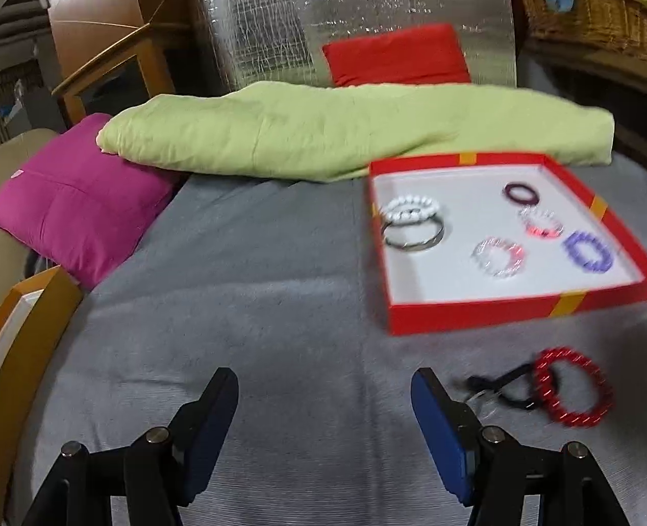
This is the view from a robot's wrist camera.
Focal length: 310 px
> Tell me the distance from the viewpoint to the surface at (306, 67). Give it in m. Return JSON.
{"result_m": 0.875}
> What distance is the surface at (129, 160) from the camera at, in m? Return JSON.
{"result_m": 0.427}
> camera to the surface at (457, 129) distance pls
Give it in m. Return JSON.
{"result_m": 0.416}
> Please compare the surface at (123, 250) and the surface at (174, 307) and say which is nearer to the camera. Return JSON.
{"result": "surface at (174, 307)"}
> Compute the depth of the surface at (425, 148) in camera coordinates. Give it in m. Return JSON.
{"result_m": 0.419}
> Estimate depth: the surface at (477, 201). Give it in m. Return JSON.
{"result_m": 0.323}
